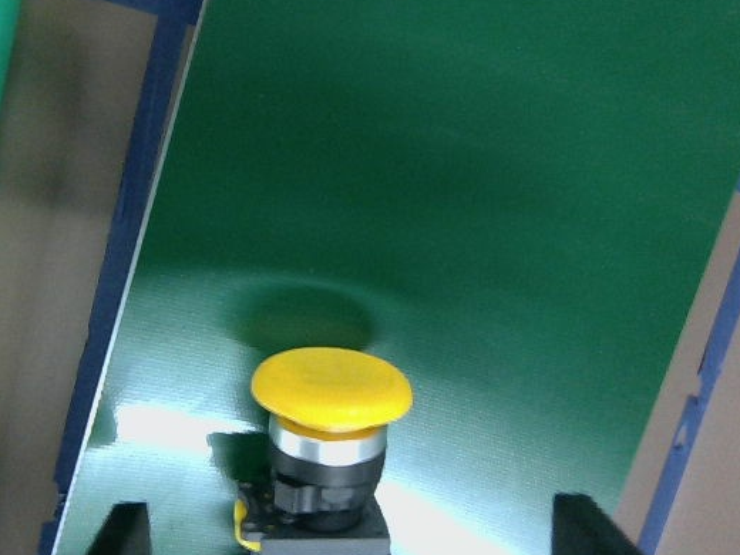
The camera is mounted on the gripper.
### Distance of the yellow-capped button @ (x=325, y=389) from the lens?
The yellow-capped button @ (x=325, y=389) is at a depth of 16 cm.

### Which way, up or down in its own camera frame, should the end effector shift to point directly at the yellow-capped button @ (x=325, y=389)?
To be aimed dead at the yellow-capped button @ (x=325, y=389), I should move in my camera view up.

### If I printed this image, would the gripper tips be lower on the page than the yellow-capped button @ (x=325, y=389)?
Yes.

